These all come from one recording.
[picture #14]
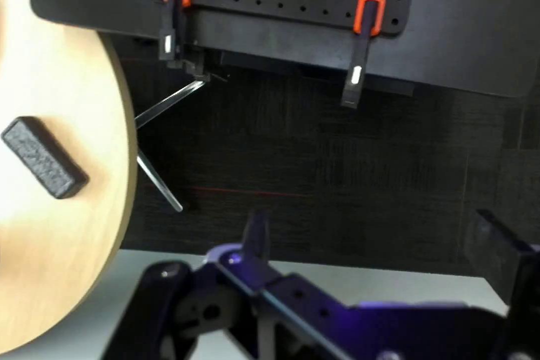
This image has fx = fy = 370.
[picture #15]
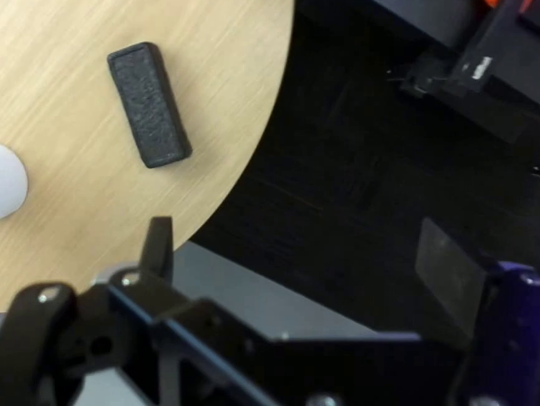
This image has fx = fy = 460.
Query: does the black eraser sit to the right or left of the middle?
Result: left
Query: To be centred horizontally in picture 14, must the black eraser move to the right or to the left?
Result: right
